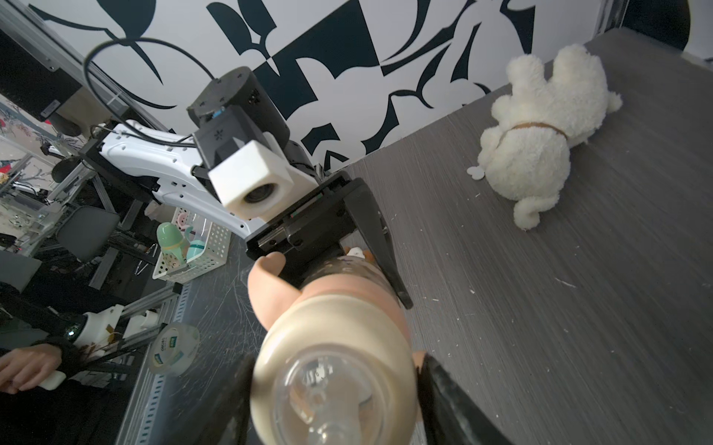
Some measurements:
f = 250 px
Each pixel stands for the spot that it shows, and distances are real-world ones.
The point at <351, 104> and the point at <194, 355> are 0.698 metres apart.
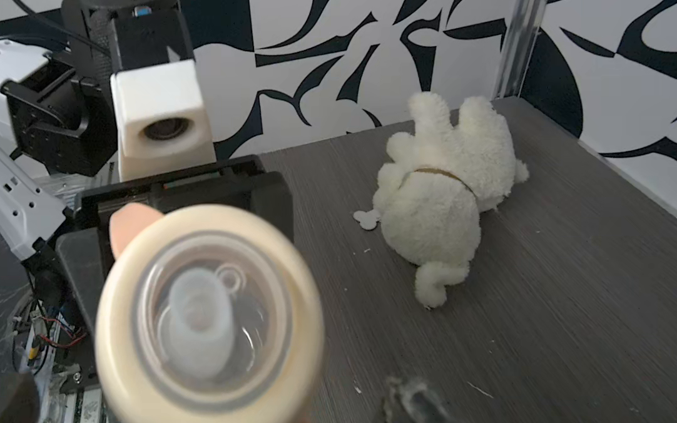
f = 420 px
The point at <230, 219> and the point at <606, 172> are 0.726 metres apart.
